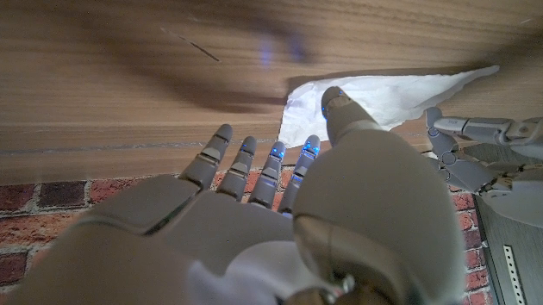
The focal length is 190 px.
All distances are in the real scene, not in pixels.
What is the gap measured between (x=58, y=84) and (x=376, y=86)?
26.3cm

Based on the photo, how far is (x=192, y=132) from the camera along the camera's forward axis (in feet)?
0.84

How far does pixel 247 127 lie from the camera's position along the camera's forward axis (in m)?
0.26

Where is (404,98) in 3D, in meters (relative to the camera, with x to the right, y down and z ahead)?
(0.153, -0.057, 0.219)

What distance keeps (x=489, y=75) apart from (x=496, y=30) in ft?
0.29

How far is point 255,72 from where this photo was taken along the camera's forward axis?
0.501ft

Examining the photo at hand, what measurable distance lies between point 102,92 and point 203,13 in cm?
11.5

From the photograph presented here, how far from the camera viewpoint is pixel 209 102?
19.0 cm

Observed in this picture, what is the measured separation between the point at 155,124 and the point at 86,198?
16.53 inches

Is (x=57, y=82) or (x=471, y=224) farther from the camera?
(x=471, y=224)

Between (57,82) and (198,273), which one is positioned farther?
(57,82)

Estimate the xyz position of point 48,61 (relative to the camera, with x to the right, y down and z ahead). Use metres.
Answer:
(-0.137, -0.051, 0.121)

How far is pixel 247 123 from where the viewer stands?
0.25 meters

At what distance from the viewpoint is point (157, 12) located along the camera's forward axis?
10.0cm

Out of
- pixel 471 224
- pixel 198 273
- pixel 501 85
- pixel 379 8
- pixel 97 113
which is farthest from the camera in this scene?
pixel 471 224

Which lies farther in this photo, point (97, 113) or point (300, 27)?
point (97, 113)

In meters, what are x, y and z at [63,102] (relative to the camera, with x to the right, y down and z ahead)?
(-0.174, -0.038, 0.163)

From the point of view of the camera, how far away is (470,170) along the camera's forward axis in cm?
19.6

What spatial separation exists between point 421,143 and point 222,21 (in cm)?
60.3

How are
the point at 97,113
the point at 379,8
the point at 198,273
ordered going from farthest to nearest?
the point at 97,113, the point at 379,8, the point at 198,273

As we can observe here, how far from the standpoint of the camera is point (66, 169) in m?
0.36

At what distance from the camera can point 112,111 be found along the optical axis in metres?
0.18

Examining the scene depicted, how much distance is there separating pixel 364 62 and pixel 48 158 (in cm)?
43.1
